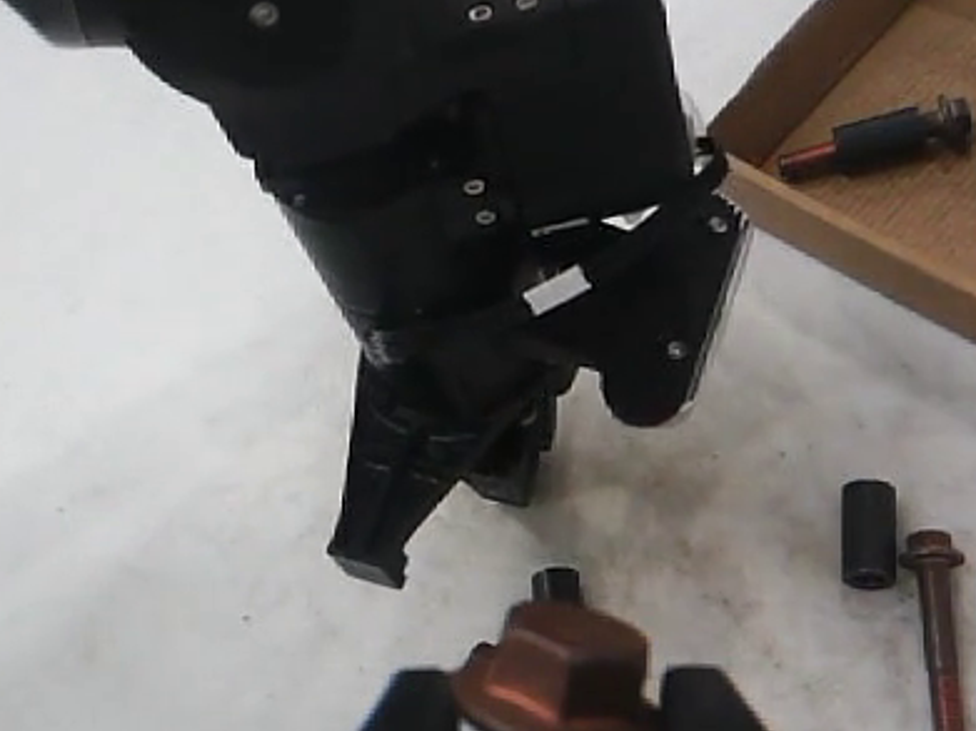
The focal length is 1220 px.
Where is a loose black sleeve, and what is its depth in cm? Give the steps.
Pixel: (862, 532)
Opposite edges: (869, 480), (869, 590)
Apparent size = 590 - 480 = 110 px
Physical size ≈ 3.7 cm
Distance = focal length * physical size / apparent size = 1220 * 3.7 / 110 = 41.0 cm
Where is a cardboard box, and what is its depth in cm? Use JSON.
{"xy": [897, 288], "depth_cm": 45.0}
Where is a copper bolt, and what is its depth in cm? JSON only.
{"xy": [939, 649], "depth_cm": 39.1}
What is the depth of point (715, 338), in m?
0.345
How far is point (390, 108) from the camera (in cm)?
27.9
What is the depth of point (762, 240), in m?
0.498
